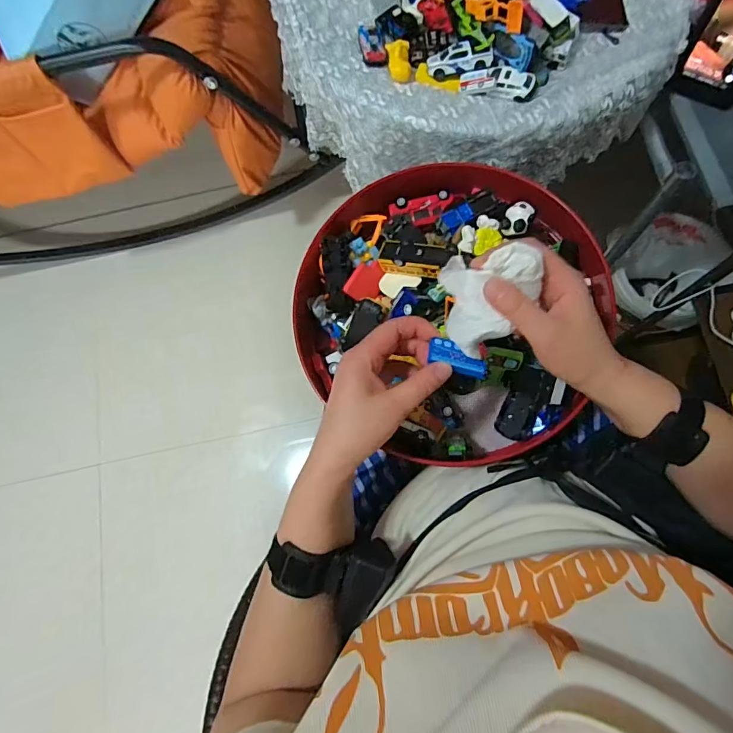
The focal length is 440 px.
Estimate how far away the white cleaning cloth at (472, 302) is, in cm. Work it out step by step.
Opposite edges: (538, 244), (466, 354)
Real size ≈ 10.1 cm
Size in pixels = √((538 - 466)² + (354 - 244)²) = 131 px
Distance from the camera = focal length · real size / size in pixels = 440 · 10.1 / 131 = 33.9 cm
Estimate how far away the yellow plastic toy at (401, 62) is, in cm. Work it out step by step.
Opposite edges: (396, 40), (403, 84)
Real size ≈ 5.6 cm
Size in pixels = √((403 - 396)² + (84 - 40)²) = 45 px
Distance from the camera = focal length · real size / size in pixels = 440 · 5.6 / 45 = 54.8 cm
